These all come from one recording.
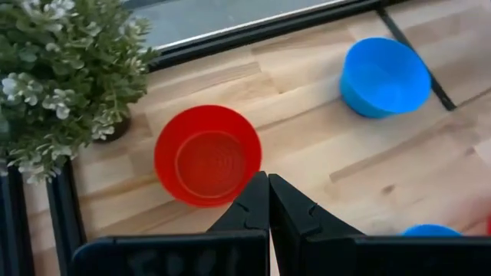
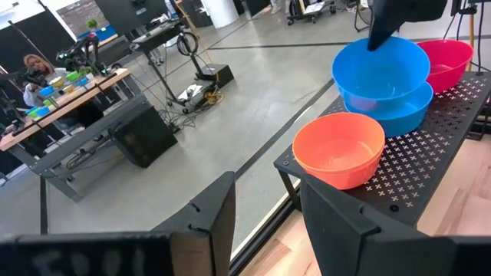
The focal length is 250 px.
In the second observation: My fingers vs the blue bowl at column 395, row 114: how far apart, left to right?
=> right by 193 millimetres
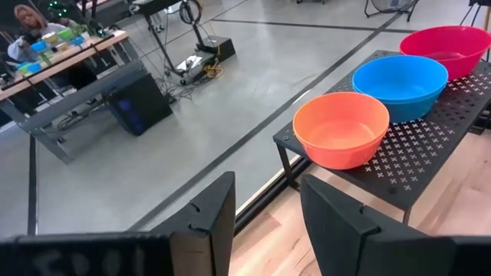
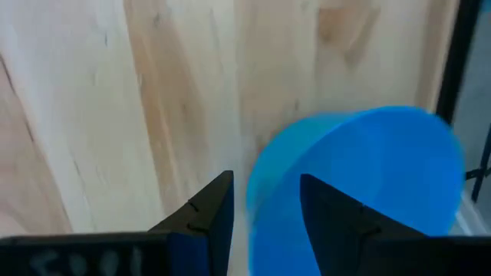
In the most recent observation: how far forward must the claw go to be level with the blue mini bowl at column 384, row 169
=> 38 millimetres
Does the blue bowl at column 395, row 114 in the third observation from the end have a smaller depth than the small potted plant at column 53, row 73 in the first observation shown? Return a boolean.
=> false
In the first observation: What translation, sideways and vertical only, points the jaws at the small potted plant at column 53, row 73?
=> left by 135 millimetres, up by 42 millimetres
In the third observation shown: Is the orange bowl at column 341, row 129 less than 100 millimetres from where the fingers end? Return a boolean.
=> false
